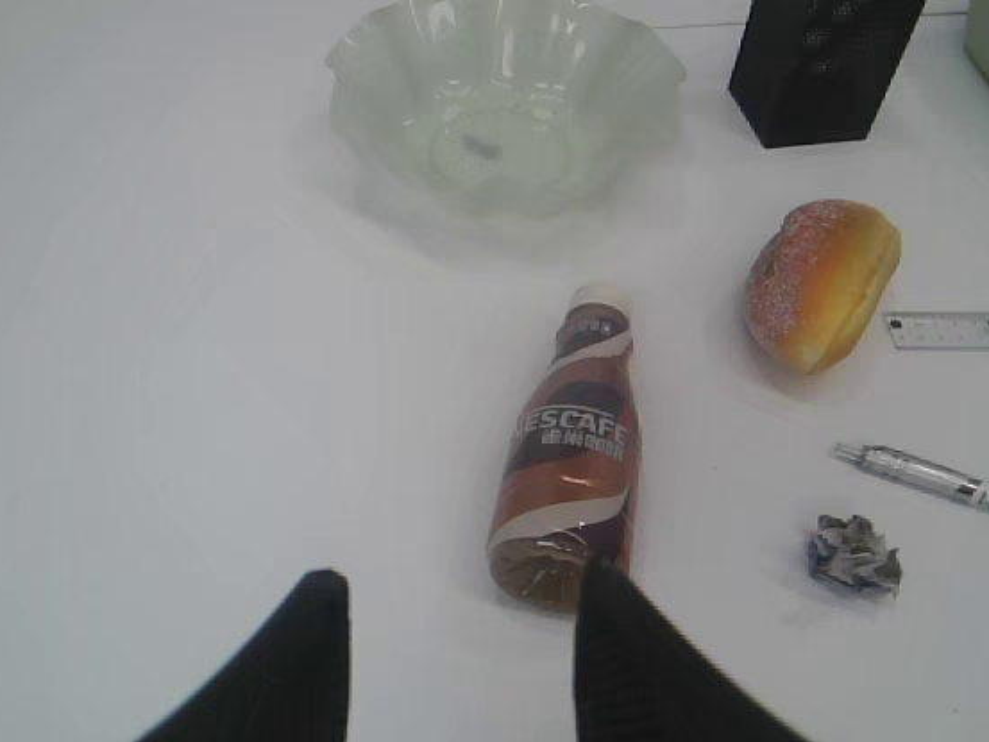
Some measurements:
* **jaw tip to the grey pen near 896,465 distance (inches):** 14.3
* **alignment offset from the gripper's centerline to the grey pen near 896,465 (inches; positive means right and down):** [8.2, 4.2]
